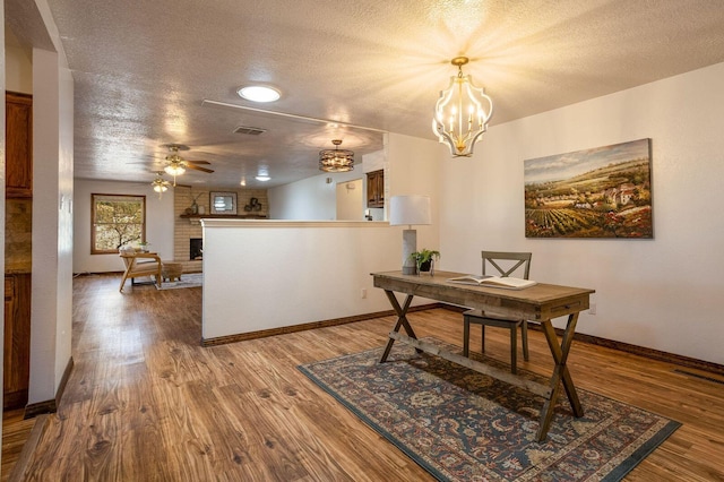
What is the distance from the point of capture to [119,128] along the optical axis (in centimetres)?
456

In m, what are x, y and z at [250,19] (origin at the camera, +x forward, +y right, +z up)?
(2.23, -0.69, 1.36)

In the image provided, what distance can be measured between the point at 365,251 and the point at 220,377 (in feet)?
7.72

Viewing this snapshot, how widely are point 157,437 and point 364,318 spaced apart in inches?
112

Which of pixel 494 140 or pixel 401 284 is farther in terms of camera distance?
pixel 494 140

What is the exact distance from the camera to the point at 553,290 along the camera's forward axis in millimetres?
2209

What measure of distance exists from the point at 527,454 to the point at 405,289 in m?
1.29

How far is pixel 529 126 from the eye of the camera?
4.12 metres

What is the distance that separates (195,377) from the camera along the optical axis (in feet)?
9.29

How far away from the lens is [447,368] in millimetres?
2916

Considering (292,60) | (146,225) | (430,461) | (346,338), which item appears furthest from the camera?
(146,225)

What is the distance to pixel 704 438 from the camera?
76.9 inches

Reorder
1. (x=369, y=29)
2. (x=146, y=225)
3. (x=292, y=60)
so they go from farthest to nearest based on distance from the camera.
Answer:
(x=146, y=225)
(x=292, y=60)
(x=369, y=29)

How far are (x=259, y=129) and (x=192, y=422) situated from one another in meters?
3.55

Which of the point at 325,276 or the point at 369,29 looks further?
the point at 325,276

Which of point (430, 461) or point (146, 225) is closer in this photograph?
point (430, 461)

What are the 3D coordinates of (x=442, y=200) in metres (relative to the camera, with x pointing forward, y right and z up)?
(5.18, 1.16, 0.57)

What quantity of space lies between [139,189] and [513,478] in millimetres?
10423

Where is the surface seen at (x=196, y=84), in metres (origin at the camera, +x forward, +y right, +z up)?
(3.21, -1.47, 1.39)

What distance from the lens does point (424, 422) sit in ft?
6.96

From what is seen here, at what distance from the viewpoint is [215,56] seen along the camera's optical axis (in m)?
2.70

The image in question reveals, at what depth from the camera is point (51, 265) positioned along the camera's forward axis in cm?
225

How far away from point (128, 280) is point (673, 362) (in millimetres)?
9402
